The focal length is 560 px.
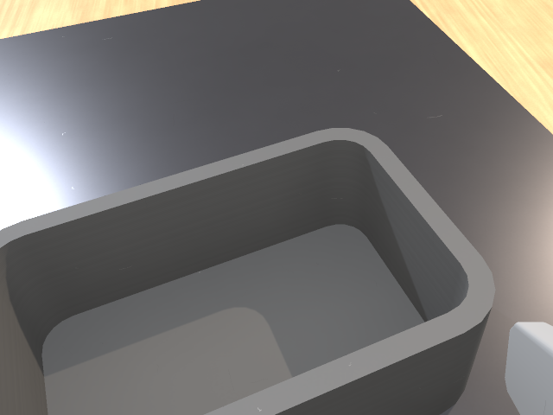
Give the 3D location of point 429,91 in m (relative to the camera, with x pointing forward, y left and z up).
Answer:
(0.305, -0.084, 0.064)

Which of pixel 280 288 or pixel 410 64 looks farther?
pixel 410 64

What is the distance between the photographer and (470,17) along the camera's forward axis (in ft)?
1.183

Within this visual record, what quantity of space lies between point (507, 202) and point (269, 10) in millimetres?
222

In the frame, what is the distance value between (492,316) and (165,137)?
0.598ft

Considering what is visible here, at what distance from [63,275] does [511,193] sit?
0.187 meters

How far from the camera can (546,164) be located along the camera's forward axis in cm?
25.6

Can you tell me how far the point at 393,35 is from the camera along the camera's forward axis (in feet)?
1.147

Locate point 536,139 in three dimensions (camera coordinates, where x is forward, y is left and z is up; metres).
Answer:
(0.269, -0.127, 0.033)

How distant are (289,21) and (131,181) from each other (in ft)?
0.554

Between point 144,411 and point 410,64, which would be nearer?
point 144,411

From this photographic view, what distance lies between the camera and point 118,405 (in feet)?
0.621

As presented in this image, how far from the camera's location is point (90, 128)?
12.02 inches

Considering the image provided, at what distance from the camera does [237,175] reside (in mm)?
200

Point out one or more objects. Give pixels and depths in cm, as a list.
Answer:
- tray (232, 294): 21.7 cm

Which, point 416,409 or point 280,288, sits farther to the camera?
point 280,288

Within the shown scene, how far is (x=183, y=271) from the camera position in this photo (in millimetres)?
223

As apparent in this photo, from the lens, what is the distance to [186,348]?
20.2cm
